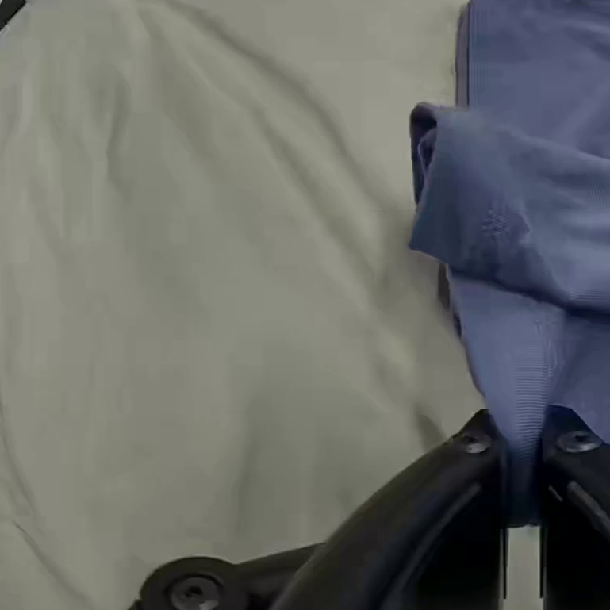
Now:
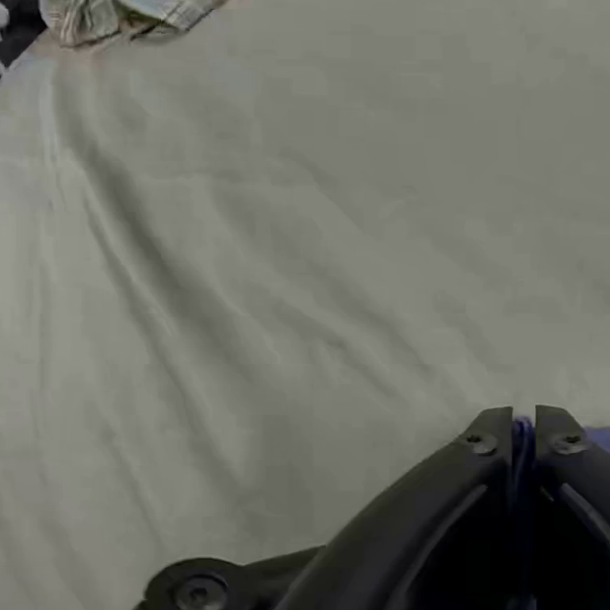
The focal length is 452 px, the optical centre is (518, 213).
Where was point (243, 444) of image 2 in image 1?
[300, 149]
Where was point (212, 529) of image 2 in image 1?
[261, 211]
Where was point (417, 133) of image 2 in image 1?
out of view
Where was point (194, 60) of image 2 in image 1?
out of view
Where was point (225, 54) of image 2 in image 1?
out of view
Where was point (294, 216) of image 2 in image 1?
[351, 25]
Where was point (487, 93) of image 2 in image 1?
out of view
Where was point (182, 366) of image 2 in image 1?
[254, 111]
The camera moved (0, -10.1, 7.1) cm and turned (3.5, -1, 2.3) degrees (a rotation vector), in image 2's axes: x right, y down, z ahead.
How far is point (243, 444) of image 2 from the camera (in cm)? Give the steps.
Match in image 1: (300, 149)
Lens distortion: too large to triangulate
Depth ≈ 13.5 cm
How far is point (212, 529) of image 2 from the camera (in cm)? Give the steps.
Match in image 1: (261, 211)
Lens distortion: too large to triangulate
Depth ≈ 11.3 cm
